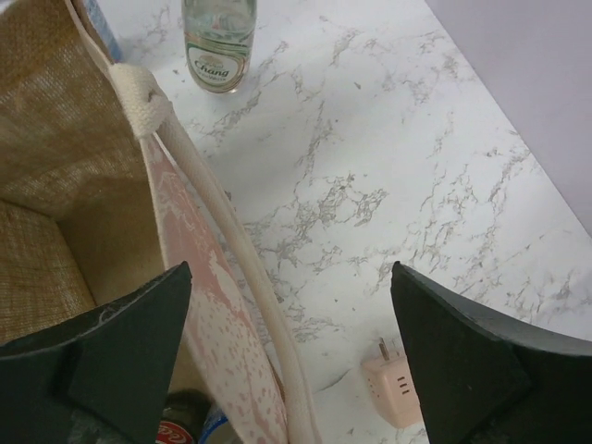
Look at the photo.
the pink plug adapter seen at (398, 393) z distance from camera:
342 mm
the Chang bottle seen at (218, 42)/pixel (74, 96) farther from lens:
The Chang bottle seen at (218, 42)
camera range to pixel (564, 41):
397 mm
nearest to cam (pixel (219, 21)|pixel (437, 321)):
Pixel (437, 321)
distance camera to pixel (100, 129):
274 mm
line length pixel (437, 321) to pixel (90, 428):
89 mm
viewer distance to pixel (90, 428):
77 mm
pixel (233, 35) depth from viewpoint:
305 mm
